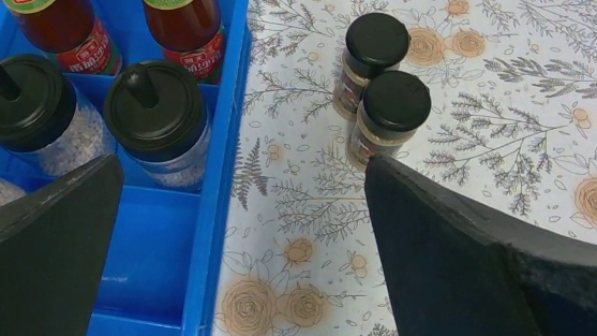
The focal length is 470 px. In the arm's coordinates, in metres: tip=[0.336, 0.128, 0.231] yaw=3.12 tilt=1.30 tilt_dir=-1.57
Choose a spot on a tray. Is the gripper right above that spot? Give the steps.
Tray: at (153, 274)
Going straight down, the gripper lands at: (272, 251)
Gap right in the picture ≈ -0.091 m
Gap up in the picture ≈ -0.017 m
Picture right, in the arm's axes = (cos(yaw), sin(yaw)) = (cos(3.12), sin(3.12)) = (-1.000, 0.022)
Picture up, in the arm's axes = (-sin(yaw), cos(yaw)) = (-0.022, -1.000)
Move = gap right × picture right + gap up × picture up = -0.091 × (-1.000, 0.022) + (-0.017) × (-0.022, -1.000) = (0.091, 0.015) m
Goal = tip + move = (0.336, 0.128) + (0.091, 0.015) = (0.427, 0.143) m
Length of the move = √(0.091² + 0.015²) = 0.092 m
Lined up (within 0.02 m)? 0.092 ≥ 0.02, so no
